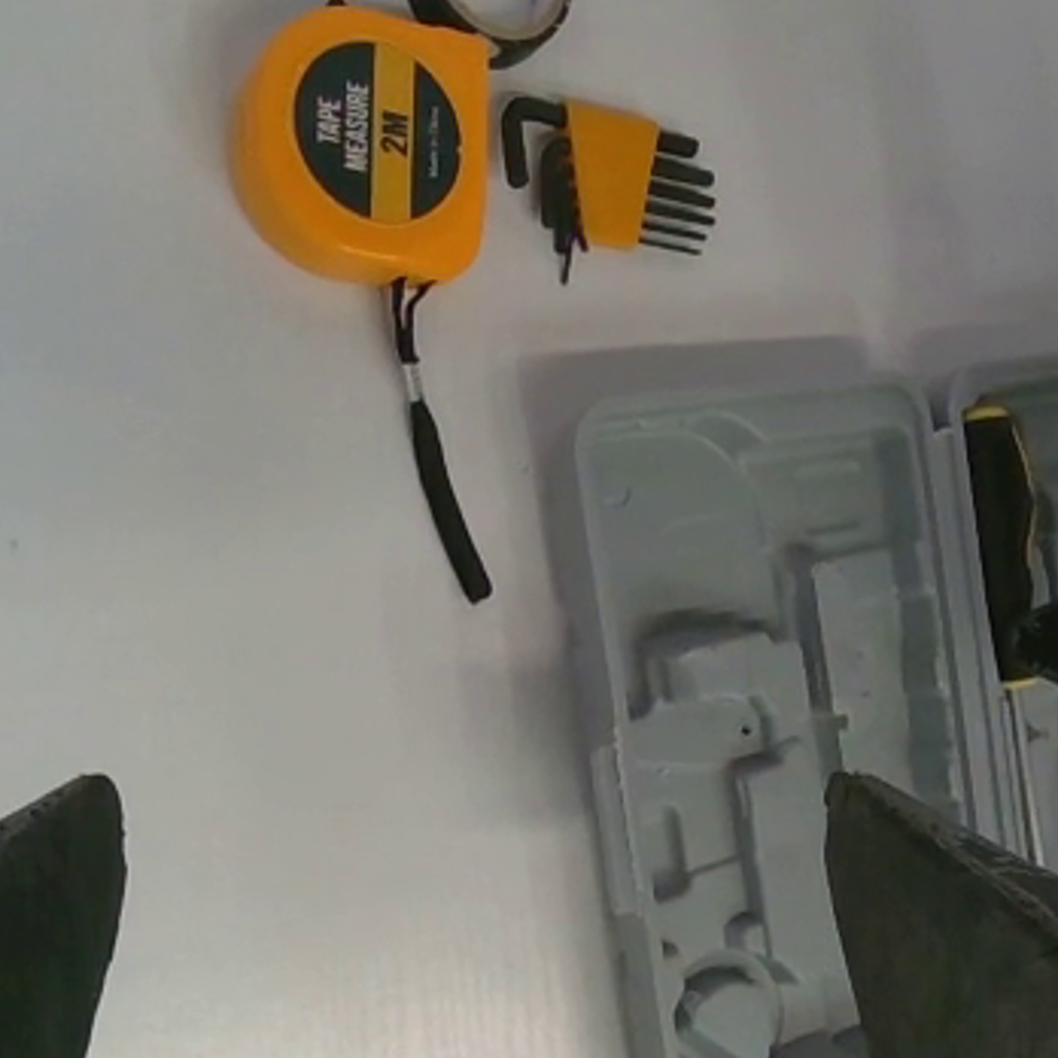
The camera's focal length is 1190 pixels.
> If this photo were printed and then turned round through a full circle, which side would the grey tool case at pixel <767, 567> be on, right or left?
right
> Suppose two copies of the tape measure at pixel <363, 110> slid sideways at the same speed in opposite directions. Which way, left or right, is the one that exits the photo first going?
left
